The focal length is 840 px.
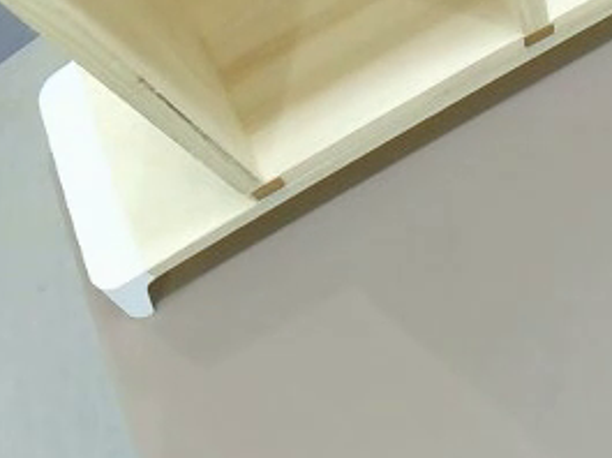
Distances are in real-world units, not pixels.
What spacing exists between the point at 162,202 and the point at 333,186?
116 mm

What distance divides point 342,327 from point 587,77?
0.762 ft

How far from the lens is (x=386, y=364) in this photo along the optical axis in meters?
0.521

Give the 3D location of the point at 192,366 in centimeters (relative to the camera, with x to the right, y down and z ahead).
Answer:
(-7.8, 9.4, 56.6)

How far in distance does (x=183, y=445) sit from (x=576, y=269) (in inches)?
11.15

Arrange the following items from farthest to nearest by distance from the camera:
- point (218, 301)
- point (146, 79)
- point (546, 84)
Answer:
point (218, 301) → point (546, 84) → point (146, 79)

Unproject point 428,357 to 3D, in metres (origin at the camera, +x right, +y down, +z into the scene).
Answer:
(0.076, 0.080, 0.513)

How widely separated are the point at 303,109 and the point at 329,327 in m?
0.141

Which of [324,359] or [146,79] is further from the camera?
[324,359]

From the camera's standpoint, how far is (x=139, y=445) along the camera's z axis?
0.559 m

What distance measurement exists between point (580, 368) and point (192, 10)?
1.149 ft

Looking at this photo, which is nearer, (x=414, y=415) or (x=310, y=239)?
(x=414, y=415)

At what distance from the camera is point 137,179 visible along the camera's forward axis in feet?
1.854

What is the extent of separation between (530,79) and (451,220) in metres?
0.111

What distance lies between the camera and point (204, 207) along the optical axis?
1.774ft

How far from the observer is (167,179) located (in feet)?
1.832

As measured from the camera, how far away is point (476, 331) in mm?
507

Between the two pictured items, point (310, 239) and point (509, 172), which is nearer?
point (509, 172)

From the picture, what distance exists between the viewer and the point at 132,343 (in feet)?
1.927

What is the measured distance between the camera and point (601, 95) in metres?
0.523

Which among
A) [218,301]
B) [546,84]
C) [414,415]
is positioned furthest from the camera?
[218,301]

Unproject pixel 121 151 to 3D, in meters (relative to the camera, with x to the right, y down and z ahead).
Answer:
(-0.130, -0.055, 0.578)

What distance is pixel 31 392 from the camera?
5.178ft
